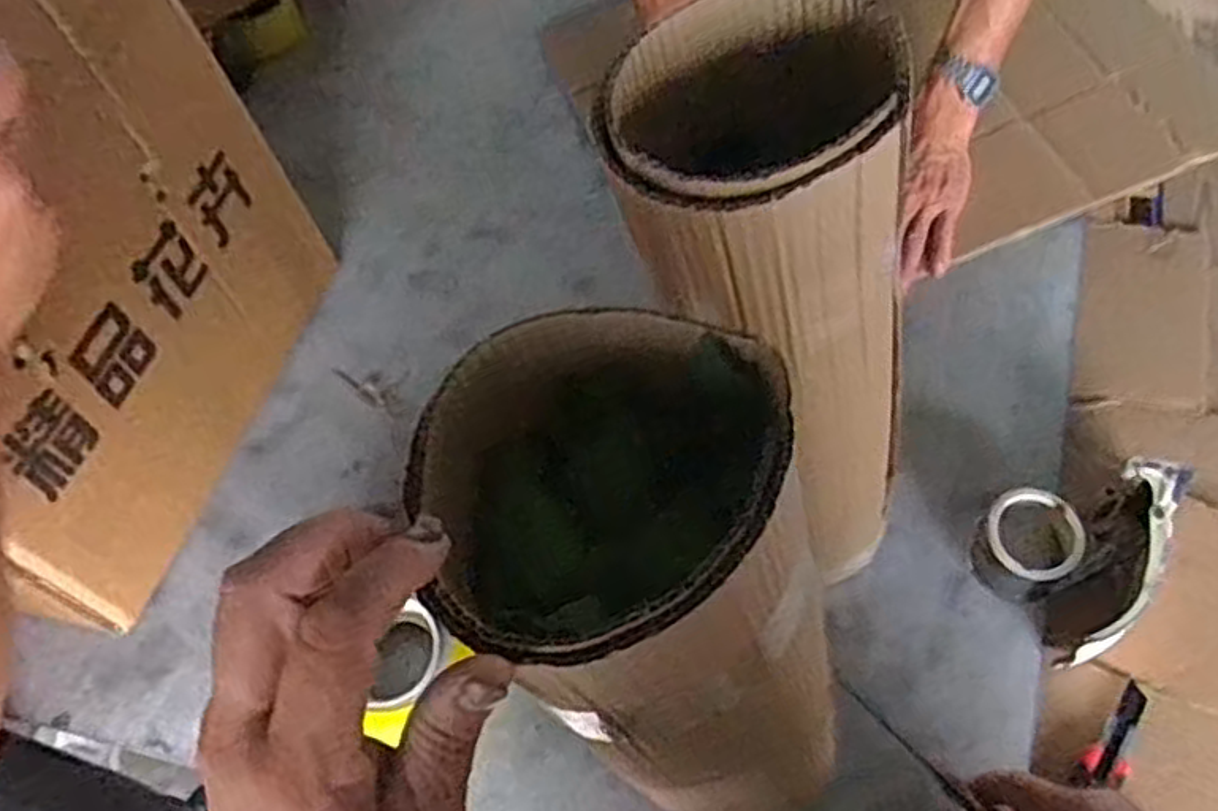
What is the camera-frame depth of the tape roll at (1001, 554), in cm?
70.9
